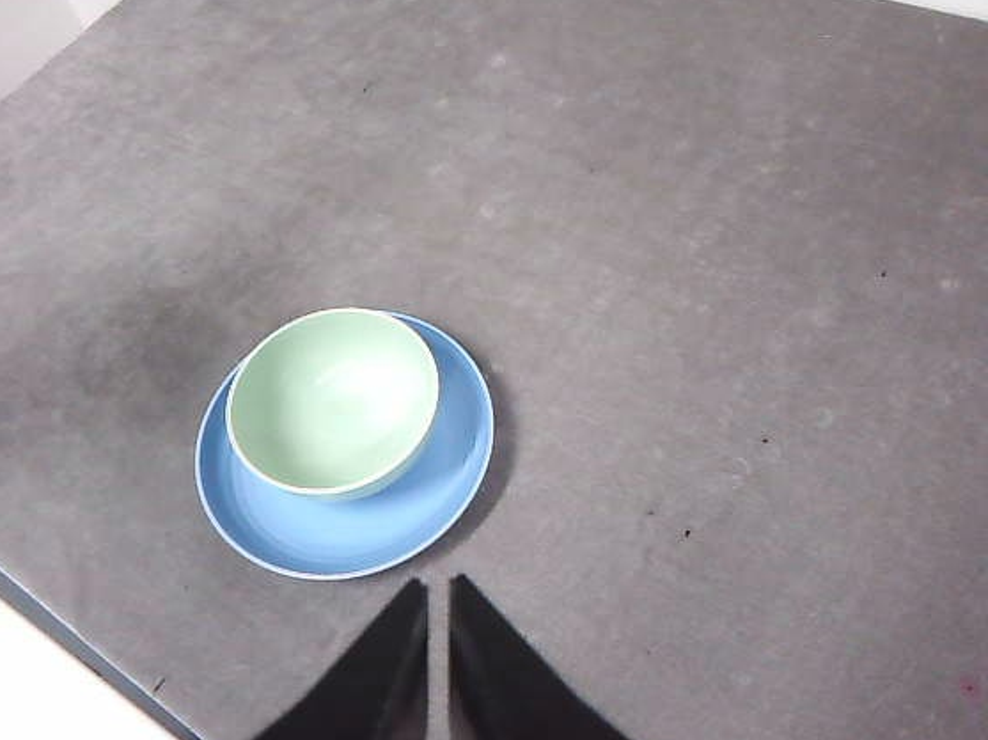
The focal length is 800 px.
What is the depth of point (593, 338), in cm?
55.4
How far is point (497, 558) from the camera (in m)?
0.486
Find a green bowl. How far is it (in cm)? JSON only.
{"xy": [332, 401], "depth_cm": 54.0}
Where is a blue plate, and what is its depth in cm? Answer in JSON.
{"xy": [297, 535], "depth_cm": 50.8}
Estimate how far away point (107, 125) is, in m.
0.741
